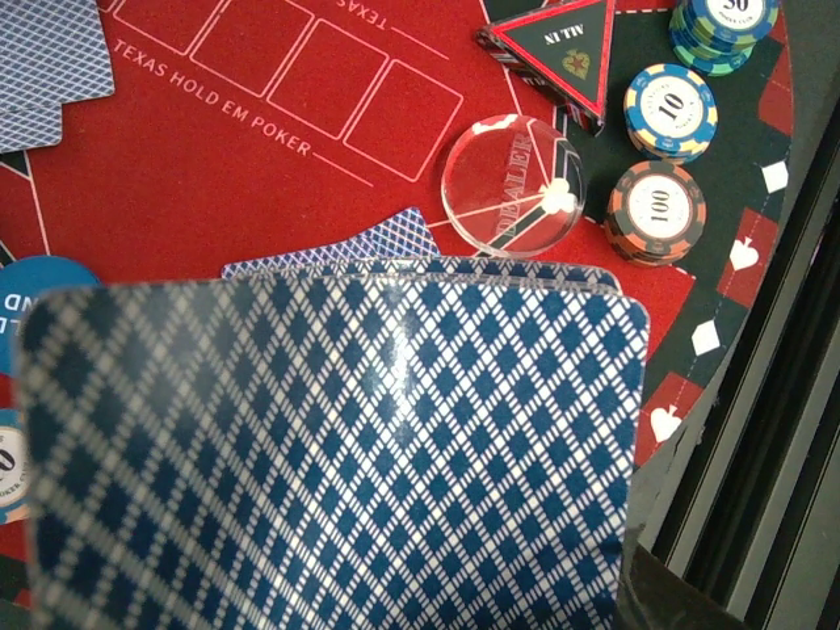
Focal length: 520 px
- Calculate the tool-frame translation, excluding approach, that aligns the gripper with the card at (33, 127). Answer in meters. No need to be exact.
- 0.16 meters left; 0.05 meters up
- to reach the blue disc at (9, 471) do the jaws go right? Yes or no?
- no
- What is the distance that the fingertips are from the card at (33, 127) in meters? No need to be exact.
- 0.22 meters
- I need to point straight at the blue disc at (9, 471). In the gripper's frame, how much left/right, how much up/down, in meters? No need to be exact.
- 0.15 meters left; 0.05 meters down
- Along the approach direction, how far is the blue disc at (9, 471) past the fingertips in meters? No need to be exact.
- 0.06 meters
